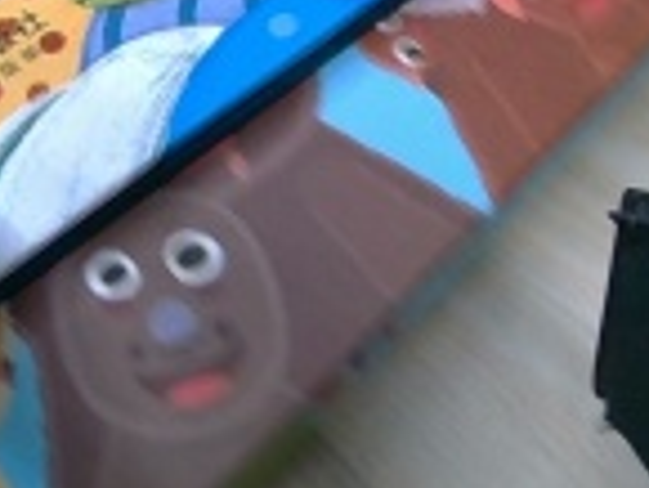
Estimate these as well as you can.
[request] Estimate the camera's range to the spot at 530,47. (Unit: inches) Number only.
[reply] 5.3
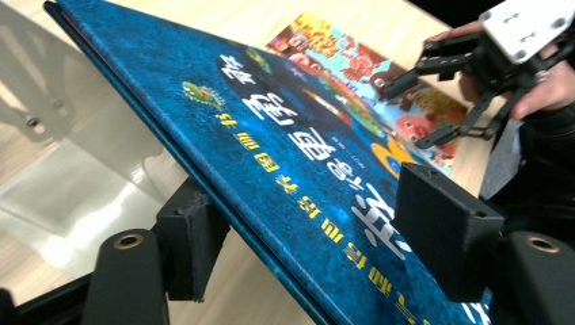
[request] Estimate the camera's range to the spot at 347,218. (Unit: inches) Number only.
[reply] 4.0
